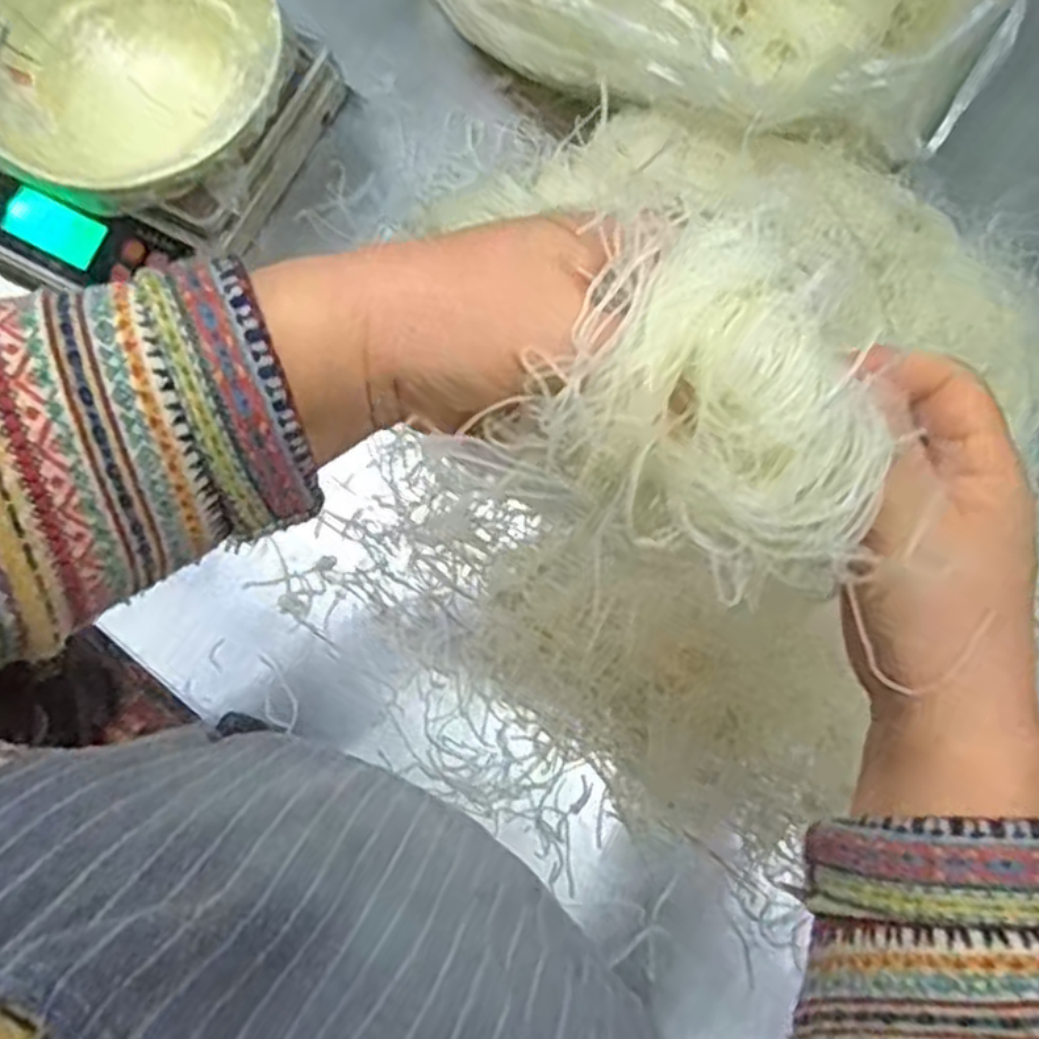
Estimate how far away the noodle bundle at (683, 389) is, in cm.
24.0
